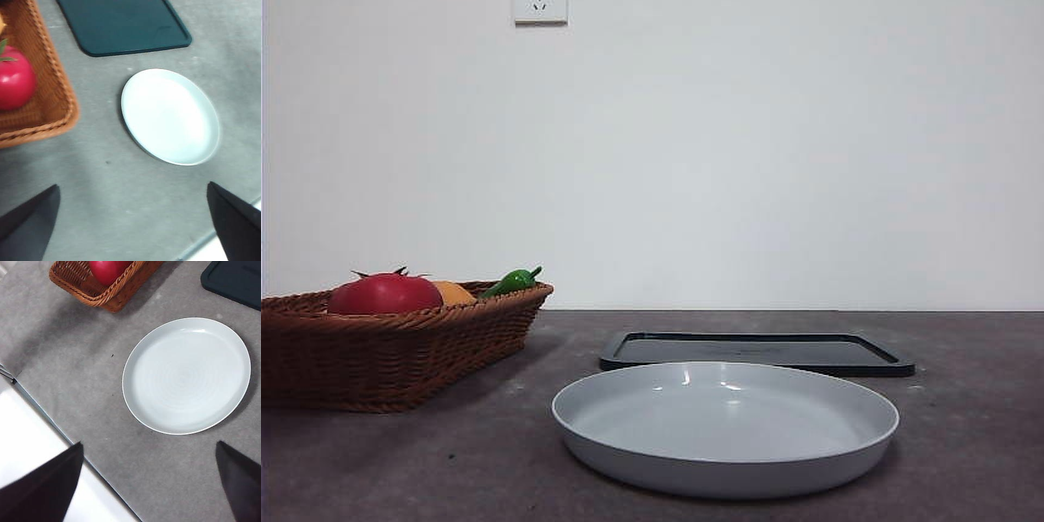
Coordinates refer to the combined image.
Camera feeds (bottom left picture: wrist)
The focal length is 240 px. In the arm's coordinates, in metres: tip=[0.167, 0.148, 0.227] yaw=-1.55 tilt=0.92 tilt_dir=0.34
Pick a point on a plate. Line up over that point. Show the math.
Plate: pixel (186, 375)
Going straight down, the gripper lands at: (214, 492)
Offset right in the image ≈ -0.021 m
Offset up in the image ≈ 0.159 m
Image right, in the arm's axes = (cos(yaw), sin(yaw)) = (cos(-1.55), sin(-1.55)) = (0.021, -1.000)
Image up, in the arm's axes = (-sin(yaw), cos(yaw)) = (1.000, 0.021)
Move = offset right × image right + offset up × image up = -0.021 × (0.021, -1.000) + 0.159 × (1.000, 0.021) = (0.159, 0.024) m
New position = tip + move = (0.167, 0.148) + (0.159, 0.024) = (0.326, 0.172) m
Distance to move = √(0.159² + 0.024²) = 0.161 m
Lined up to begin with (within 0.02 m)? 0.161 ≥ 0.02, so no
